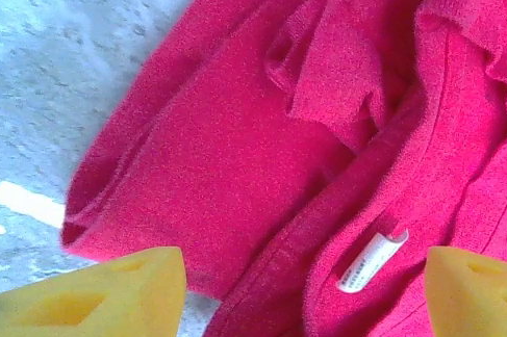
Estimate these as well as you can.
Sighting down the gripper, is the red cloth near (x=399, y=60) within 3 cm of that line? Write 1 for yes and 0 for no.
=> 0
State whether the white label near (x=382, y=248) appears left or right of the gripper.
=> right
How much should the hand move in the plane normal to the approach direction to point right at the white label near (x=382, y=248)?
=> right by 2.7 cm, then down by 3.1 cm
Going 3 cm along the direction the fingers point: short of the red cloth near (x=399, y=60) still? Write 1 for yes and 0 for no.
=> 1
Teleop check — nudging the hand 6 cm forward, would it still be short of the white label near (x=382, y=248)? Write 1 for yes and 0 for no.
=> 0
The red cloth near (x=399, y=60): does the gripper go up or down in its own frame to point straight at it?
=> up
